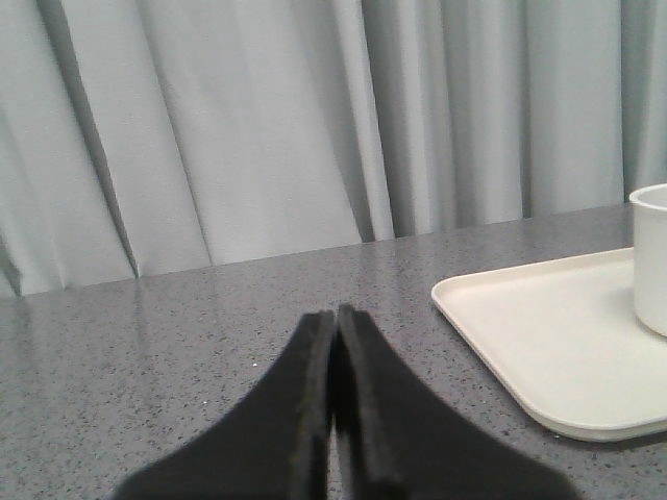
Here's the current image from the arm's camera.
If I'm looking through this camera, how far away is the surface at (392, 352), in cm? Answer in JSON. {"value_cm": 9.6}
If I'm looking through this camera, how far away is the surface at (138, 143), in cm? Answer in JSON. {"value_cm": 57.4}
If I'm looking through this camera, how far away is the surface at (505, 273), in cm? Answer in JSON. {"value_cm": 45.1}
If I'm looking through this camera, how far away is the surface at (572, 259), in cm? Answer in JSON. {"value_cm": 45.5}
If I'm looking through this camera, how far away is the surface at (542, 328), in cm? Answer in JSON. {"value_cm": 36.4}
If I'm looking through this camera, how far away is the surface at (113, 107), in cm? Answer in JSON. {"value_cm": 56.0}
